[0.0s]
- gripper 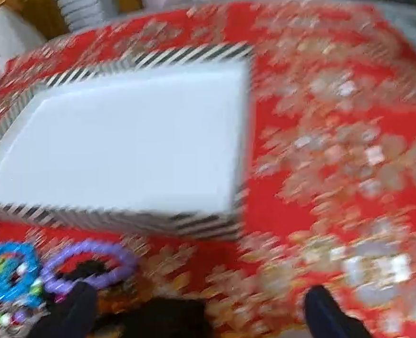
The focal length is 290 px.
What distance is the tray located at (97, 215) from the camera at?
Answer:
Around 19.4 cm.
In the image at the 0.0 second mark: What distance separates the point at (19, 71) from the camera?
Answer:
Around 57.8 cm.
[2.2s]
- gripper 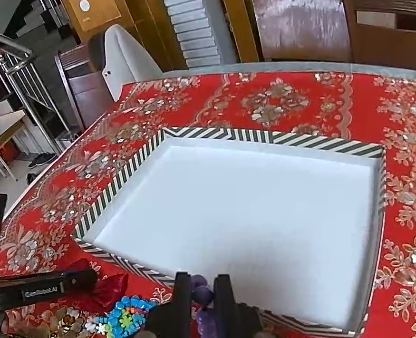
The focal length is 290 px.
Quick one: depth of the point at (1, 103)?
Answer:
Around 246.4 cm.
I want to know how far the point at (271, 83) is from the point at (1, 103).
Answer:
Around 301.8 cm.
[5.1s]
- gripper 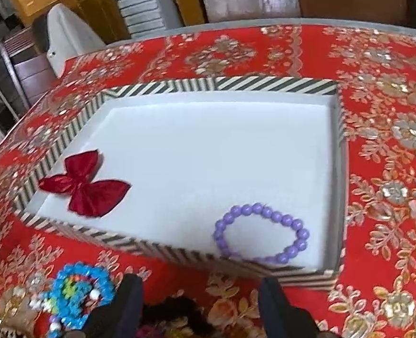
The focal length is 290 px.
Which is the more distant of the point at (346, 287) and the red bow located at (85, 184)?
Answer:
The red bow located at (85, 184).
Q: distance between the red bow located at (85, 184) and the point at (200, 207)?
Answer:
Around 13.1 cm.
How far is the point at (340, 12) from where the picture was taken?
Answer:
Around 77.5 cm.
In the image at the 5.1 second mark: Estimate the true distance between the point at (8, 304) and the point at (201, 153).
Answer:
Around 26.5 cm.
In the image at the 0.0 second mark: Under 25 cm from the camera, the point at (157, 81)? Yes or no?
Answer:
No.
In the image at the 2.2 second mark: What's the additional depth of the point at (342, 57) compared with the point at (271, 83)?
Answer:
Around 32.6 cm.
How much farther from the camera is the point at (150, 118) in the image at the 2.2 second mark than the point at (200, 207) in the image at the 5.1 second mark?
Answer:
34.2 cm.
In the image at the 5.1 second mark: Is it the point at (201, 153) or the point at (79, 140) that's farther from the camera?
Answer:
The point at (79, 140).
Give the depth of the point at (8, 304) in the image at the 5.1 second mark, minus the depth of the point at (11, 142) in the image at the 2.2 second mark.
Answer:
-257.6 cm.
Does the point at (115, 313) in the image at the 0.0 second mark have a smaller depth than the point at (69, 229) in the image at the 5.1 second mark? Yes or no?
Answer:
Yes.
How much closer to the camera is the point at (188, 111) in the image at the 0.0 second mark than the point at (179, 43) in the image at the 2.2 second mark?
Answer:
98.0 cm.
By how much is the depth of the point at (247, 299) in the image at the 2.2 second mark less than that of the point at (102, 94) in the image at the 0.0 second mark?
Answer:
12.0 cm.
